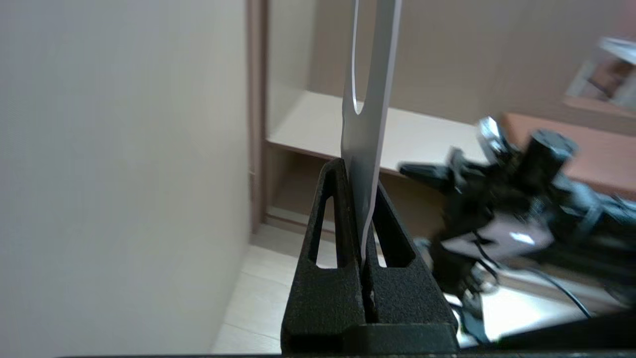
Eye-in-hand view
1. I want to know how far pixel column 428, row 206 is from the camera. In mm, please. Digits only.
1450
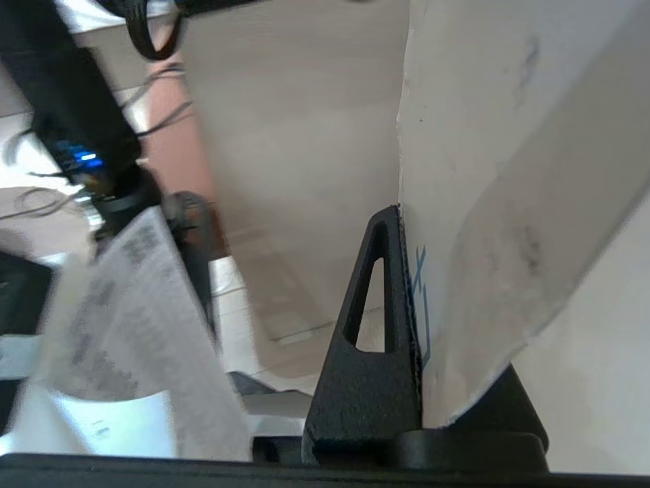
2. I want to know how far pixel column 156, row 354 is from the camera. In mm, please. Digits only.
319
